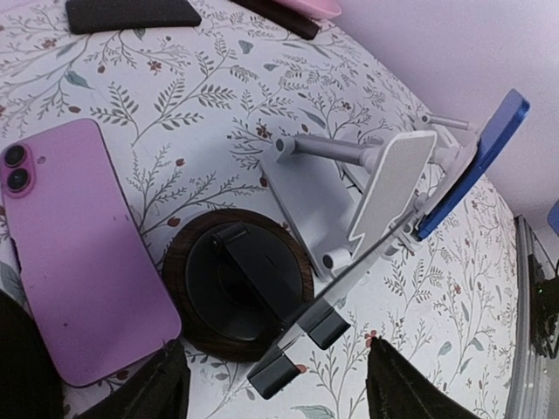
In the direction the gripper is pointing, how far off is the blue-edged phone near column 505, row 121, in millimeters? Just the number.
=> 104
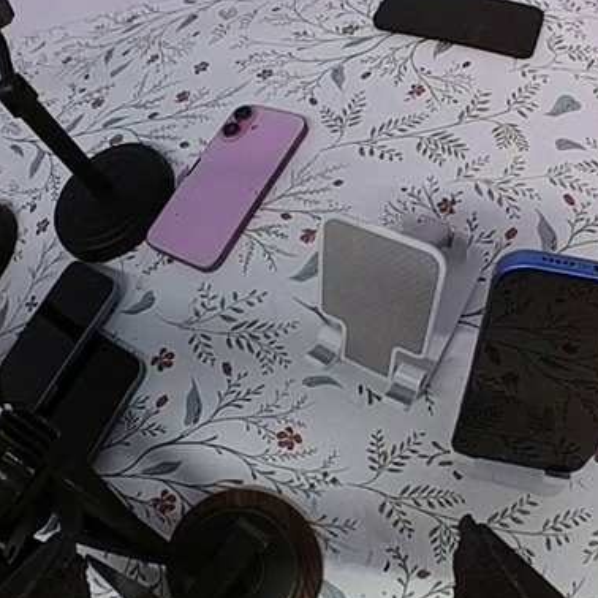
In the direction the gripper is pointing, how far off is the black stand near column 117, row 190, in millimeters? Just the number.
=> 352
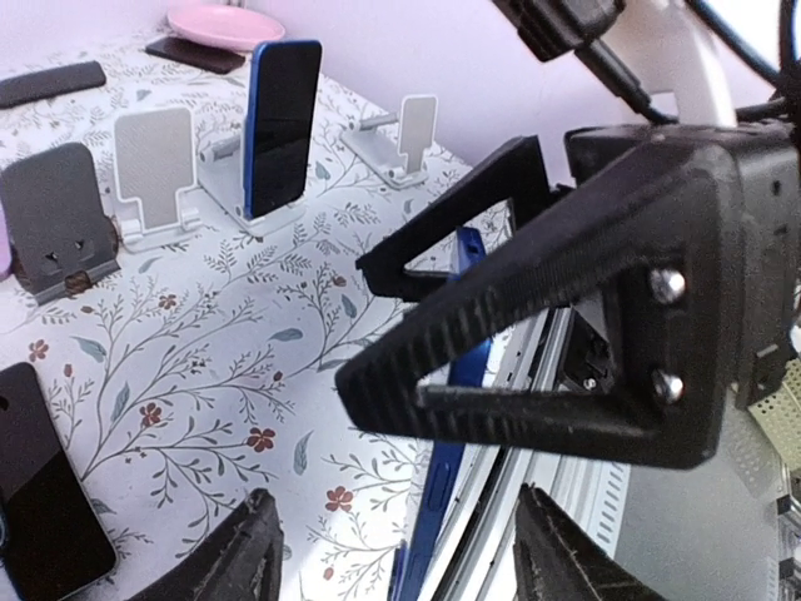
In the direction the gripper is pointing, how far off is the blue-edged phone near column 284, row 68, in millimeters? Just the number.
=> 259
